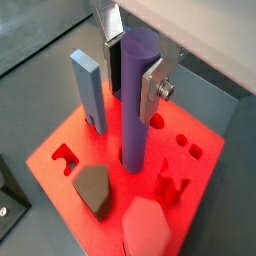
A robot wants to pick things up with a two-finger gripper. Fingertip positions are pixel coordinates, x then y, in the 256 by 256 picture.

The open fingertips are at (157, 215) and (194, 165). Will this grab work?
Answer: Yes

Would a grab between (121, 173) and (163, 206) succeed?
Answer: No

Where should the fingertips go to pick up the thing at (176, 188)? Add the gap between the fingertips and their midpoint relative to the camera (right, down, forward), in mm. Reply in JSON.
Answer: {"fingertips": [[152, 166], [191, 199]], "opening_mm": 57, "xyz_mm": [60, 53, 204]}

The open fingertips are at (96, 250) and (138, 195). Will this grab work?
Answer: No

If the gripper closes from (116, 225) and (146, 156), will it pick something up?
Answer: No

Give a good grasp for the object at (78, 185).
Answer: [[72, 210], [118, 178]]

